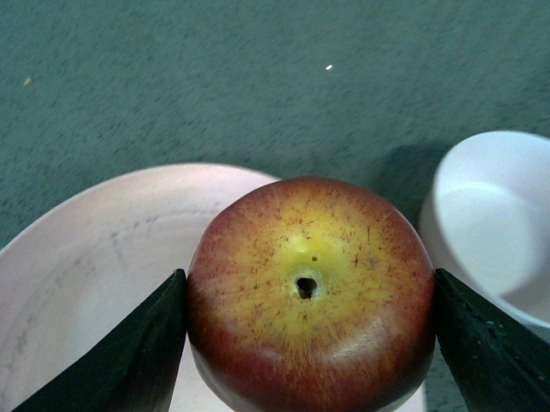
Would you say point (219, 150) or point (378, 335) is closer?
point (378, 335)

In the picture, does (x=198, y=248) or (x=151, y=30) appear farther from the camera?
(x=151, y=30)

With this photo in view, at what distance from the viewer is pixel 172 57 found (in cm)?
28.5

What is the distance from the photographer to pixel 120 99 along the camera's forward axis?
0.850 feet

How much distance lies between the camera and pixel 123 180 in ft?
0.641

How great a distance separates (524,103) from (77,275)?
0.357 metres

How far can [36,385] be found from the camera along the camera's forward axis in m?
0.166

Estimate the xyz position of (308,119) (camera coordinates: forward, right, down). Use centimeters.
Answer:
(26.1, 2.6, -6.9)

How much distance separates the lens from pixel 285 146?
9.74 inches

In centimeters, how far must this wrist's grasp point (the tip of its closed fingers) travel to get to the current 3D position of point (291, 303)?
2.1

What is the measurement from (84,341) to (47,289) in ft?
0.116

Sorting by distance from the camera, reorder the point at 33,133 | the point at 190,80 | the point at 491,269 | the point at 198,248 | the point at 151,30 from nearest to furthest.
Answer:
the point at 198,248
the point at 491,269
the point at 33,133
the point at 190,80
the point at 151,30

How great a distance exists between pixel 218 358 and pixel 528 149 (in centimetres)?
22.7

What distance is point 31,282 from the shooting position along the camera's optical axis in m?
0.179

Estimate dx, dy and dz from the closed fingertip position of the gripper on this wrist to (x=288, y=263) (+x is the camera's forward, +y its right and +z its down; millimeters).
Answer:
(-16, -5, -8)

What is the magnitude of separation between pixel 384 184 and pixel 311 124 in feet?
0.233

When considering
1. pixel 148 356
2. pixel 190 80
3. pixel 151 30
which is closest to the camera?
pixel 148 356

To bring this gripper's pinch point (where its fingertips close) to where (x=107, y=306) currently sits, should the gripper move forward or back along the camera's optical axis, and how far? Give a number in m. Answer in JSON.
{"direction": "forward", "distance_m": 0.083}

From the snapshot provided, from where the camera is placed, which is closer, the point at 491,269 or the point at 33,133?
the point at 491,269

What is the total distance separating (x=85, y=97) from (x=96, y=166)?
6.8cm

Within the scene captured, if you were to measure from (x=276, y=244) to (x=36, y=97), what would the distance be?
26.2 centimetres

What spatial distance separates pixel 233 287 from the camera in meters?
0.085

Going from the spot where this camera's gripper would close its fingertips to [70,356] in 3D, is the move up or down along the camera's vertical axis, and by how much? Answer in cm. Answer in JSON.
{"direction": "down", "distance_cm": 5.3}

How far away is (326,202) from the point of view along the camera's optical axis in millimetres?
94

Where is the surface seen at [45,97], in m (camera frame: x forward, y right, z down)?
(0.256, -0.173, -0.086)

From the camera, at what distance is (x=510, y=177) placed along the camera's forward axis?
22.7 centimetres

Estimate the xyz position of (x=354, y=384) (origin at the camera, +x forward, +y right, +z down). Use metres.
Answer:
(0.076, 0.018, 0.039)
